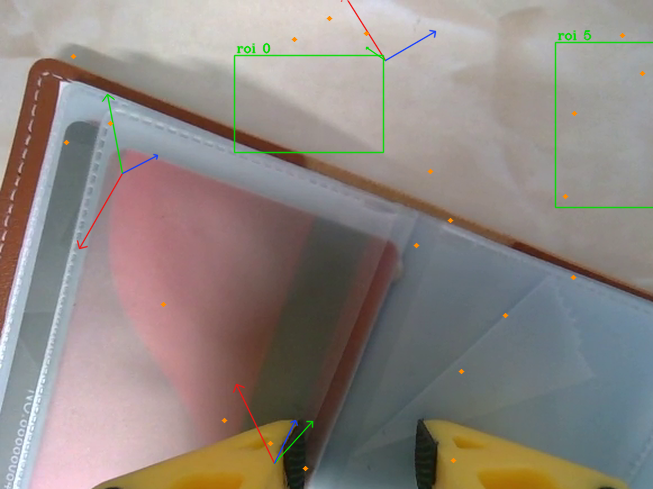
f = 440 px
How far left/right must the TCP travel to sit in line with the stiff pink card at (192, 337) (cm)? Left 3 cm.
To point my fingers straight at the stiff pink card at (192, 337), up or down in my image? Up.
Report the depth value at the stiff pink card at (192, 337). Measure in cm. 9 cm.
